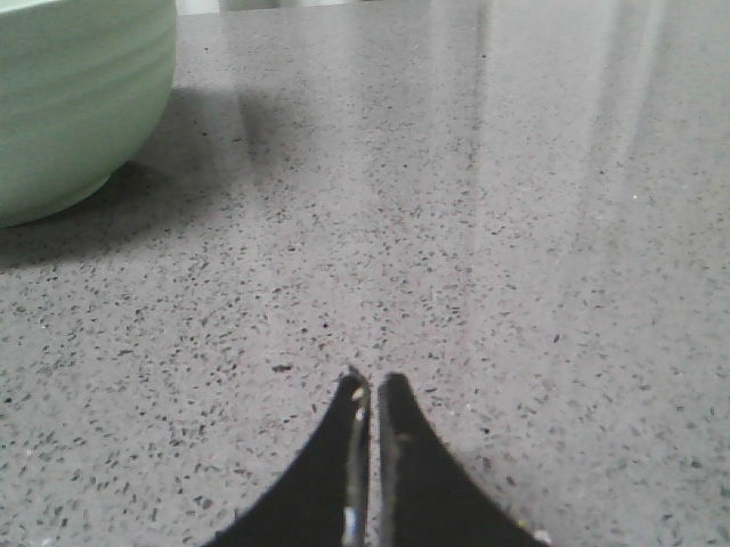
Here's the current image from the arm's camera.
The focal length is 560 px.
Query: In this image, which is closer: pixel x=81, y=222 or pixel x=143, y=350?
Result: pixel x=143, y=350
Query: In this image, which is closer: pixel x=273, y=135 or pixel x=173, y=396?
Result: pixel x=173, y=396
Query: In this image, which is closer: pixel x=222, y=156 or pixel x=134, y=384?
Result: pixel x=134, y=384
Query: What distance separates pixel x=127, y=361 from the camera (cm)?
Result: 18.3 cm
